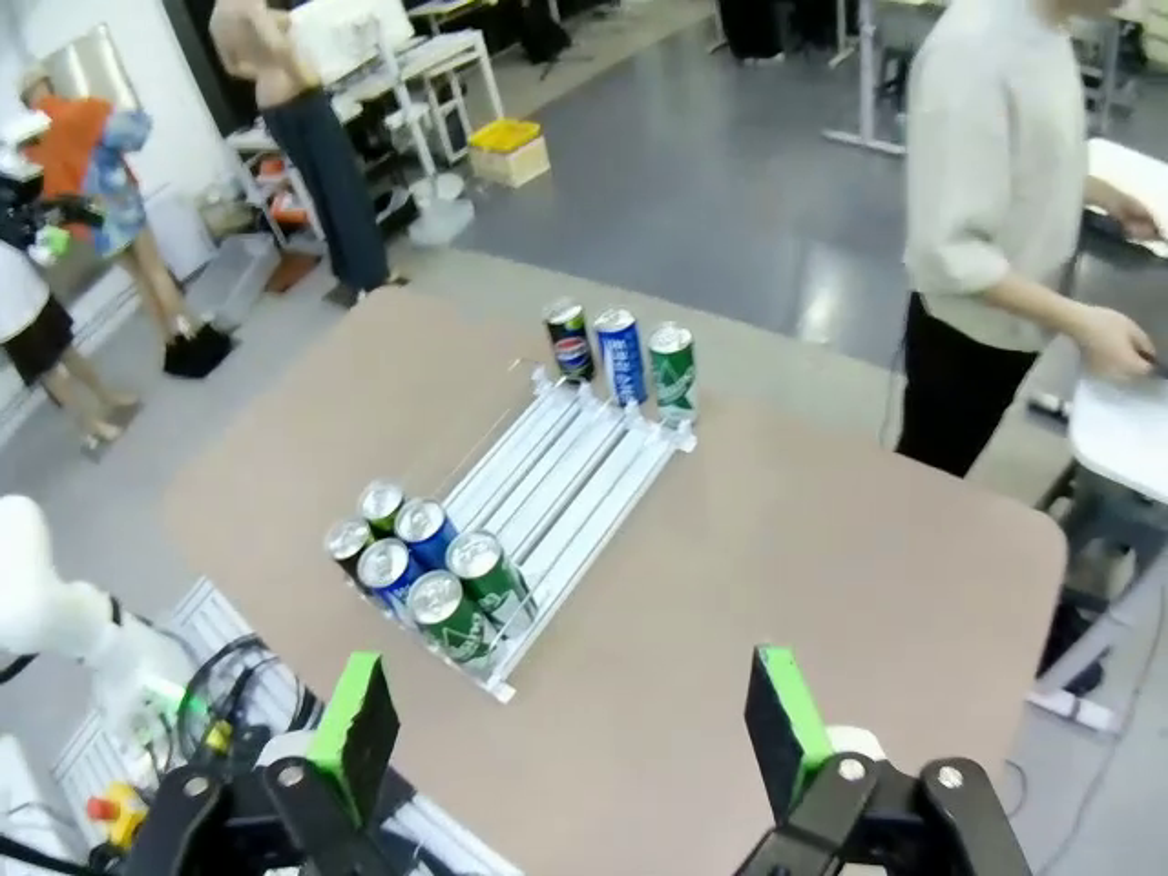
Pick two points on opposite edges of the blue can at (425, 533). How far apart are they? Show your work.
Actual span ≈ 4.5 cm
Opposite edges: (409, 547), (446, 517)
Span in pixels = √((446 − 409)² + (547 − 517)²) = 48 px
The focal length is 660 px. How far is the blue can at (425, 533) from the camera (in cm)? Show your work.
Distance = focal length × actual span ÷ span in pixels = 660 × 4.5 ÷ 48 = 61.9 cm
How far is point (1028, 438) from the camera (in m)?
1.704
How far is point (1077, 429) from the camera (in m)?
0.693
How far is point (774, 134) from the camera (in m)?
3.179
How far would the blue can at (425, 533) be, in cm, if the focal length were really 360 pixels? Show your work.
Distance = focal length × actual span ÷ span in pixels = 360 × 4.5 ÷ 48 = 33.8 cm
